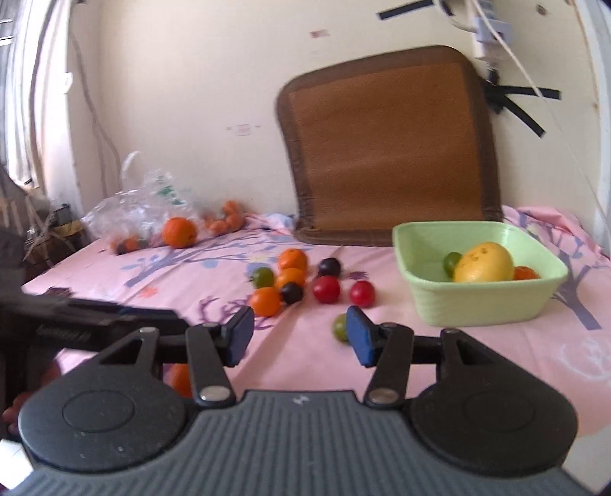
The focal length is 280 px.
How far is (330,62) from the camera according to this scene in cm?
45.5

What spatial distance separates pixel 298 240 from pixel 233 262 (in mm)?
136

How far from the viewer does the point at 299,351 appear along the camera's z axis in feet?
0.767

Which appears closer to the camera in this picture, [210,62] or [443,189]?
[443,189]

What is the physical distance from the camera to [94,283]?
41.5cm

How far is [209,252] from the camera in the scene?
1.635ft

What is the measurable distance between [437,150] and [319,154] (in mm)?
221

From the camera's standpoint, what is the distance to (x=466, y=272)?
0.743ft

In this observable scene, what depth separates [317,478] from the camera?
3.4 centimetres

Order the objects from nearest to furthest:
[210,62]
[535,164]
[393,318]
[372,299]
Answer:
[393,318], [372,299], [535,164], [210,62]

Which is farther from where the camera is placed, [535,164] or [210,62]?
[210,62]

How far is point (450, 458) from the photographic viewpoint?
0.034 m

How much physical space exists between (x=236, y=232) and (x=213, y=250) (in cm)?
11.5

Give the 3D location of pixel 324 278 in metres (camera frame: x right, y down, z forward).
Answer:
(0.027, 0.036, 0.301)

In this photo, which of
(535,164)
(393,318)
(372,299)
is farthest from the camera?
(535,164)

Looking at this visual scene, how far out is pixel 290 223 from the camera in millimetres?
577

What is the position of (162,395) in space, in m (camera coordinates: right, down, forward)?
(-0.030, 0.033, 0.051)

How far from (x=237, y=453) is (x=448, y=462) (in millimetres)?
37

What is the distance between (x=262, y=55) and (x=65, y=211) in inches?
29.80

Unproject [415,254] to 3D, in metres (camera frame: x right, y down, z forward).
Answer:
(0.153, 0.014, 0.353)

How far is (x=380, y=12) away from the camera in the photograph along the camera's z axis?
377 millimetres

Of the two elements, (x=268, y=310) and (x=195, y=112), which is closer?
(x=268, y=310)

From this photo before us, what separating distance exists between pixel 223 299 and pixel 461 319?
0.856 feet
